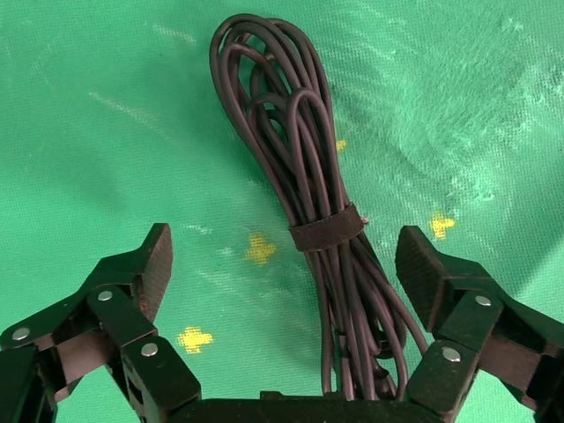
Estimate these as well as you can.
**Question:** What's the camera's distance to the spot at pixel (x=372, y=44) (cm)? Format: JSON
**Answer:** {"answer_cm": 16.6}

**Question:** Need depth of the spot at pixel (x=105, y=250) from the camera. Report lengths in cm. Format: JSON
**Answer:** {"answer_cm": 17.4}

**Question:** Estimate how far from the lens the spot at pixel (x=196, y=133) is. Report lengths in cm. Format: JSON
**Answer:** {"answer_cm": 16.8}

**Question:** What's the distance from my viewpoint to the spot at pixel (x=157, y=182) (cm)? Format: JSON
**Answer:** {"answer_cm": 17.1}

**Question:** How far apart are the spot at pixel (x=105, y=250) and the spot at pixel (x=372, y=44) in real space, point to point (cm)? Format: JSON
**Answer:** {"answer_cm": 15.0}

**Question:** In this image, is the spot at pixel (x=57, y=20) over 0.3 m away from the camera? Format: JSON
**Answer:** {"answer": false}

